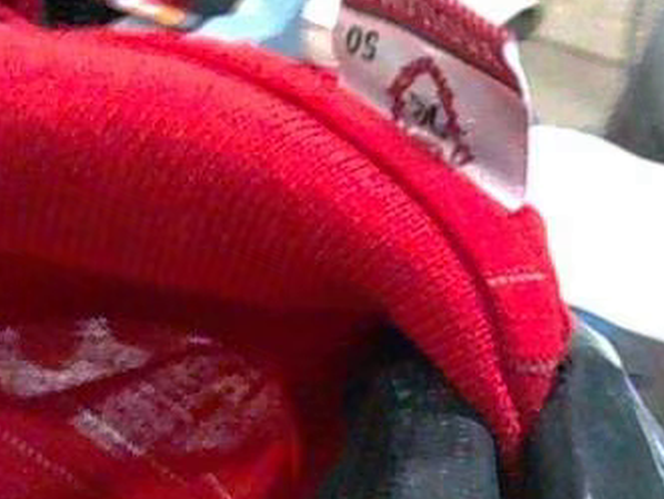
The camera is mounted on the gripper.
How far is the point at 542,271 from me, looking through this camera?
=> That's 7.3 centimeters.
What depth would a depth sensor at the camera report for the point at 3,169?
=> I'd estimate 7.3 centimeters.
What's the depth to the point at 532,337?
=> About 6.9 centimeters.
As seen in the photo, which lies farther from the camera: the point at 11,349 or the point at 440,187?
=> That would be the point at 11,349.
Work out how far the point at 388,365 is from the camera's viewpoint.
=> 7.2 centimeters or so.
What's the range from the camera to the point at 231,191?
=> About 7.0 centimeters.
